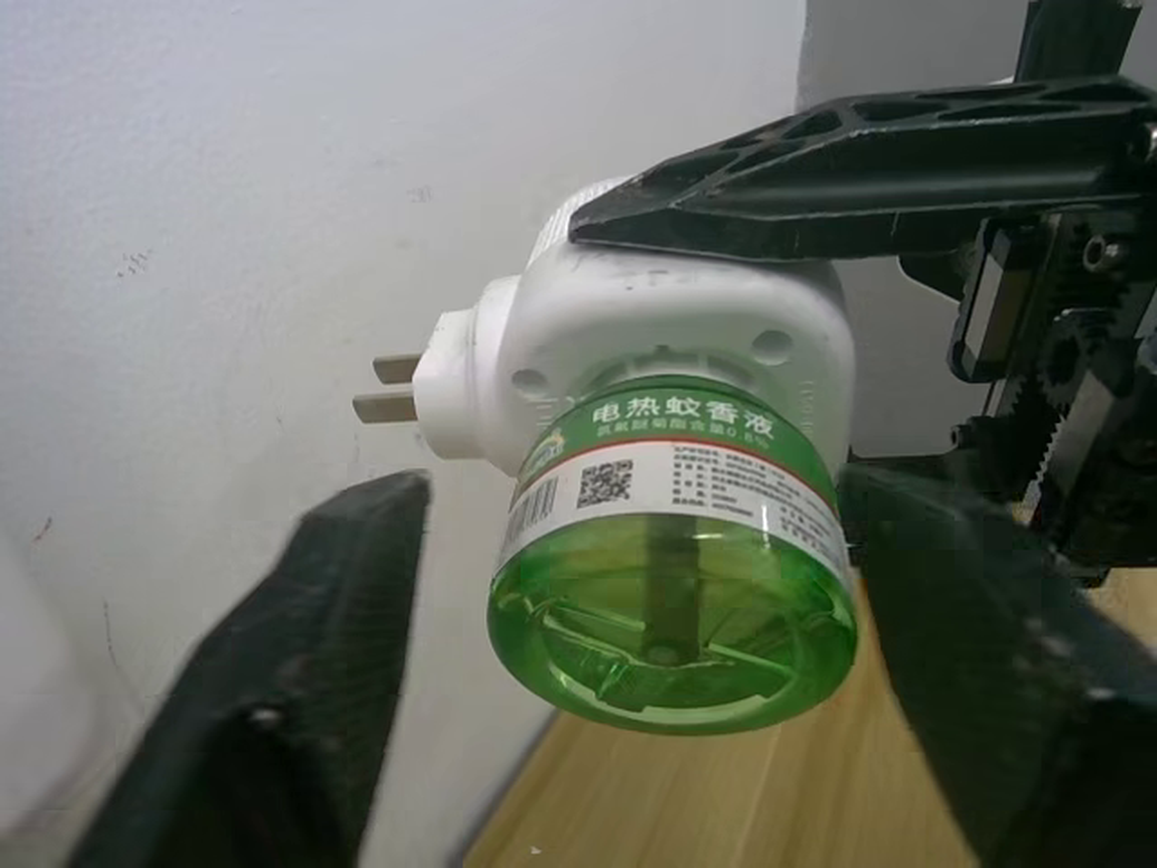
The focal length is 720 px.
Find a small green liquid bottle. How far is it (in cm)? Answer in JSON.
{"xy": [669, 595], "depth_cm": 7.5}
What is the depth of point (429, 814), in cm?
27.1
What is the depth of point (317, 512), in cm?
8.4
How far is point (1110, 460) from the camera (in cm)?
9.4
